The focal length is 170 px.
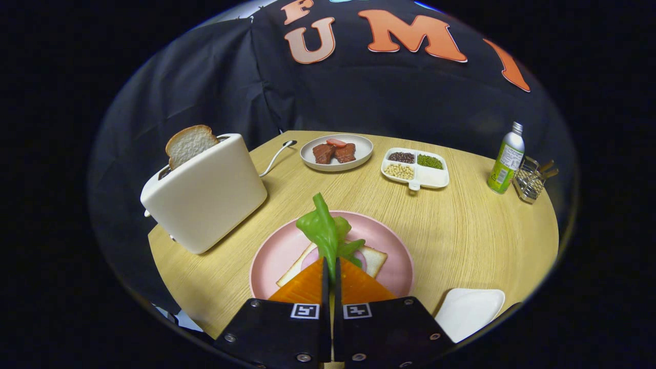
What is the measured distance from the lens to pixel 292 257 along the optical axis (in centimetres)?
21.3

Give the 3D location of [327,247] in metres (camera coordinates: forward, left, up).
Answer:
(0.142, 0.005, -0.058)

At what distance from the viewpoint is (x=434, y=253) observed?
0.200 metres

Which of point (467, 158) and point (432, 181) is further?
point (467, 158)

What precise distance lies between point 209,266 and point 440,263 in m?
0.376

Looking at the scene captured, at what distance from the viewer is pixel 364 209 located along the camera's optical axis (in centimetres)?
29.5

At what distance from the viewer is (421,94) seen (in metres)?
0.451

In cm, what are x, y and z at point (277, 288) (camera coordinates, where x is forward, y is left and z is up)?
(17.2, 7.1, -14.1)

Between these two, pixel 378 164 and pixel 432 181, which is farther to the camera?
pixel 378 164

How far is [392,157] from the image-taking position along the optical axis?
0.417 metres

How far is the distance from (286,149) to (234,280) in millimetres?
506

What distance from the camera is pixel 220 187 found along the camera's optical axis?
8.97 inches

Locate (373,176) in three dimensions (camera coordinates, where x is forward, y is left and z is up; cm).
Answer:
(37.5, -9.2, 3.8)

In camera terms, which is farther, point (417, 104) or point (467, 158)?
point (417, 104)

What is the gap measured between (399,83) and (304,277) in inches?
27.38

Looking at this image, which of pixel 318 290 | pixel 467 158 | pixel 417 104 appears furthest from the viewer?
pixel 417 104

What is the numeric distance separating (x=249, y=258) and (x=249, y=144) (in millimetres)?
943

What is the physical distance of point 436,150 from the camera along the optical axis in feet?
1.483

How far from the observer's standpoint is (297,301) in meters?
0.073

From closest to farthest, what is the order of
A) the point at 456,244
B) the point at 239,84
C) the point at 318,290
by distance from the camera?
the point at 318,290 → the point at 456,244 → the point at 239,84

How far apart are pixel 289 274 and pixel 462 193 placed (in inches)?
14.50

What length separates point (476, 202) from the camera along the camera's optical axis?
25.8 centimetres

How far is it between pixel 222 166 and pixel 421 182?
36.5 centimetres
